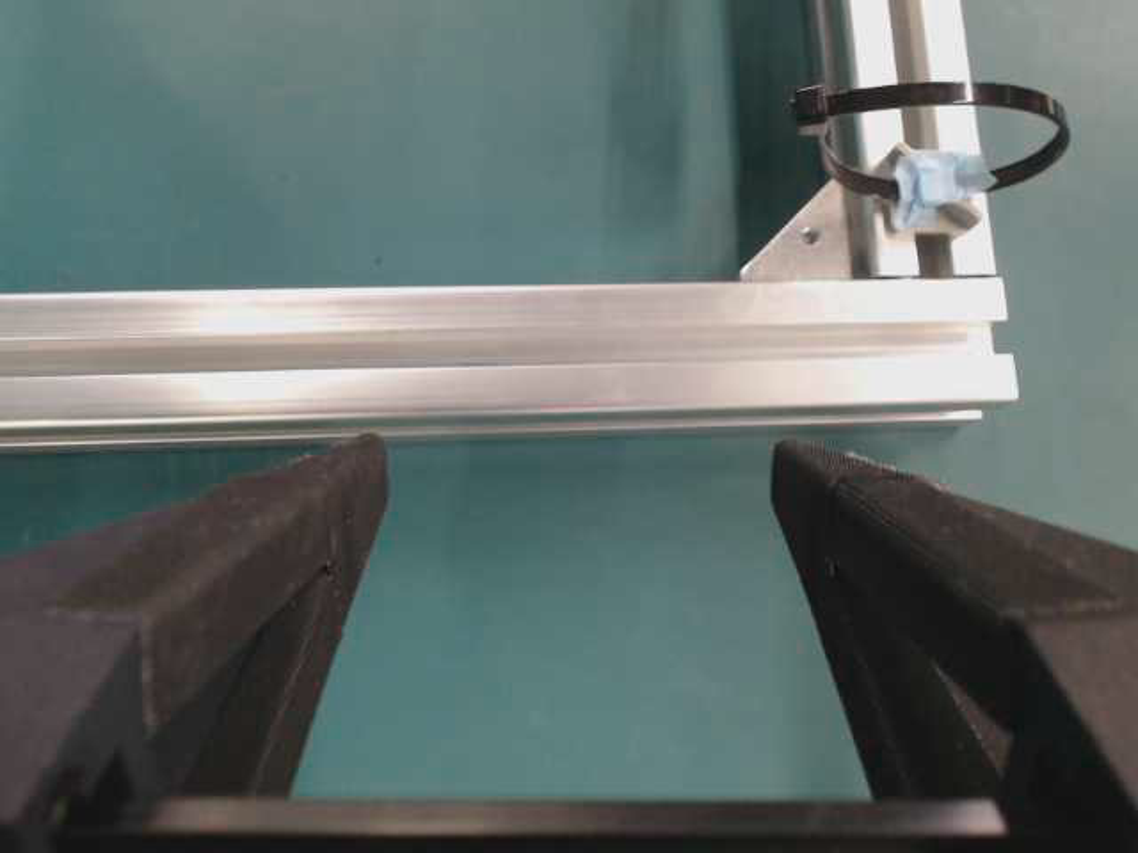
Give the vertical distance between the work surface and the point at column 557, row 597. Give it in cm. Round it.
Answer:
It's 0 centimetres up.
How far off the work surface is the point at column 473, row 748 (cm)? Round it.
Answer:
Its height is 0 centimetres.
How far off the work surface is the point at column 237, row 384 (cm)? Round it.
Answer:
It's 3 centimetres up.
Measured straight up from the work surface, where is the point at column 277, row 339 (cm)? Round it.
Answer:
Its height is 2 centimetres.
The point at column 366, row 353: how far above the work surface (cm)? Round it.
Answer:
It's 2 centimetres up.
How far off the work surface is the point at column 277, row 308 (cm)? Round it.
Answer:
Its height is 3 centimetres.
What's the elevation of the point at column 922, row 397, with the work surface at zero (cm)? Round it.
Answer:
Its height is 3 centimetres.
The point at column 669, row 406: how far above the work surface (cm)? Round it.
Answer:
Its height is 3 centimetres.
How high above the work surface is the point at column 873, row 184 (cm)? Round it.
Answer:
Its height is 4 centimetres.
